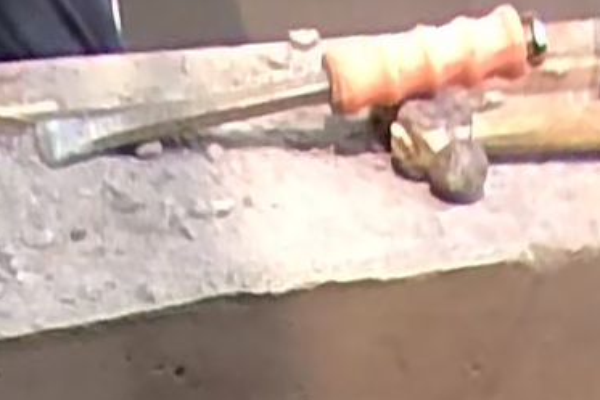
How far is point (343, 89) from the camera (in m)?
0.520
